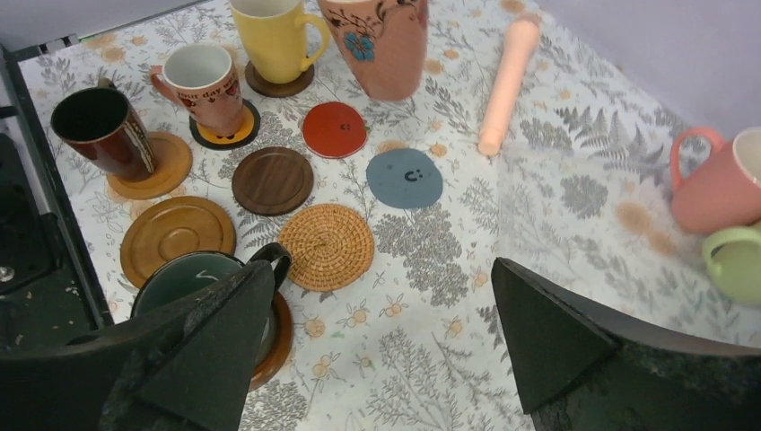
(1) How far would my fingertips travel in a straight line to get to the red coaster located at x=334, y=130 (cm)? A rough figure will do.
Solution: 35
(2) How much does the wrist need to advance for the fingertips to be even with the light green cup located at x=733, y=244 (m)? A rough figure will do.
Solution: 0.14
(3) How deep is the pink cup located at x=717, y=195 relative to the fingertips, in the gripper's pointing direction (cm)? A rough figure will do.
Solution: 18
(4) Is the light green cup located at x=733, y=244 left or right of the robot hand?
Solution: right
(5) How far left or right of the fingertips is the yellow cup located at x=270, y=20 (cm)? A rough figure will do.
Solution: 12 left
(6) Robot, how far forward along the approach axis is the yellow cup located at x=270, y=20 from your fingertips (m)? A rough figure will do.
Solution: 0.34
